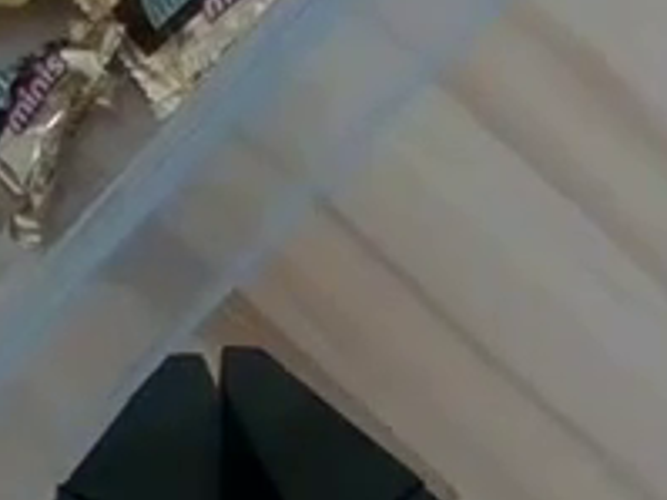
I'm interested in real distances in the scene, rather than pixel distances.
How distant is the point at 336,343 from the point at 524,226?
0.159 feet

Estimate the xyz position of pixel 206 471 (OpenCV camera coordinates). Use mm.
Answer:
(-9, 16, 78)

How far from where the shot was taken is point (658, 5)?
0.258 metres

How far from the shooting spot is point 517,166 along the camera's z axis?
25.4 cm

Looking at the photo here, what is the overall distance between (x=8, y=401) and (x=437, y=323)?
0.097 meters

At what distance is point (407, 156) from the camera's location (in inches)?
9.85

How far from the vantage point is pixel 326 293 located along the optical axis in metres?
0.248

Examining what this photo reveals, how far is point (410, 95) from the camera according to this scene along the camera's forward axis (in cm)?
25.0

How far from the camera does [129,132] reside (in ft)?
0.791

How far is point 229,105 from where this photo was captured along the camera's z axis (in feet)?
0.801

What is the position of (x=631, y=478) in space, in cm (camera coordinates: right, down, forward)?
(6.2, 4.9, 25.7)

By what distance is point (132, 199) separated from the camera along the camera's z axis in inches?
9.50

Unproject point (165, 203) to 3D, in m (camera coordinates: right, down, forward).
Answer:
(-0.038, -0.010, 0.242)

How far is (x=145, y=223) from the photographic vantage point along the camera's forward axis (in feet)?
0.793
